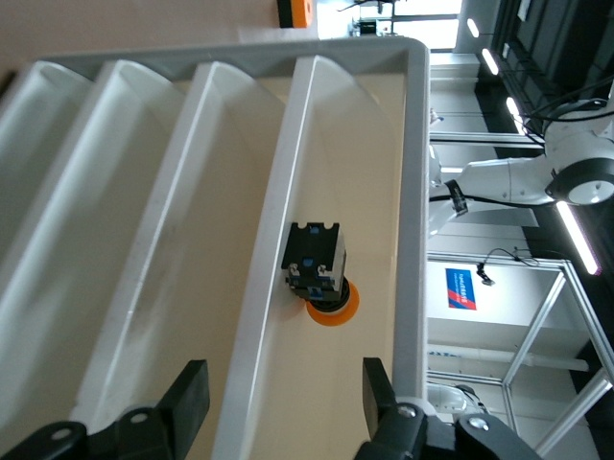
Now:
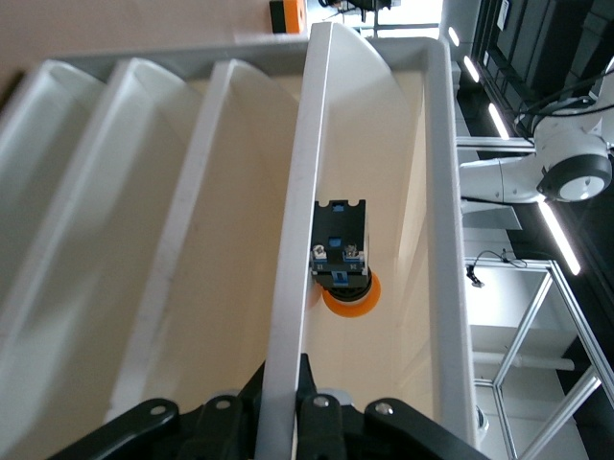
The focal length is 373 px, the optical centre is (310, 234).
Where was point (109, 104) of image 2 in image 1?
[94, 105]
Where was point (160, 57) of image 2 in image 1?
[145, 58]
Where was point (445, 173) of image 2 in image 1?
[415, 181]
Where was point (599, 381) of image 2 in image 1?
[609, 384]
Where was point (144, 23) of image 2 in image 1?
[142, 20]
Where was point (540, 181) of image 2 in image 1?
[549, 183]
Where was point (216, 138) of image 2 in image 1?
[195, 140]
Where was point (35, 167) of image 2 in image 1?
[24, 165]
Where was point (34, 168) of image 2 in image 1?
[23, 166]
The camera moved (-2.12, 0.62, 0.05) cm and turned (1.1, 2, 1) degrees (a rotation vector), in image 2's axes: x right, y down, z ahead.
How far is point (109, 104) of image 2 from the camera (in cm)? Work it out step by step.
Match in image 1: (94, 105)
Lens distortion: small
With the camera's turn undone = (94, 105) rotated by (-1.1, -2, -1) degrees = (76, 114)
Parallax in x = 76 - 109 = -33 px
Pixels from centre = 76 - 310 = -234 px
Depth = (focal length * move right - pixels from centre * move ahead) / parallax = (373 * (-2.12) - (-234) * 0.05) / (-33) = (-790.76 - (-11.7)) / (-33) = -779.06 / (-33) = 23.6 cm
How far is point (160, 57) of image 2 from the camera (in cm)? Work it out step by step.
Match in image 1: (145, 58)
Lens distortion: small
With the camera's turn undone = (145, 58) rotated by (-1.1, -2, -1) degrees = (128, 67)
Parallax in x = 128 - 160 = -32 px
Pixels from centre = 128 - 310 = -182 px
Depth = (focal length * move right - pixels from centre * move ahead) / parallax = (373 * (-2.12) - (-182) * 0.05) / (-32) = (-790.76 - (-9.1)) / (-32) = -781.66 / (-32) = 24.4 cm
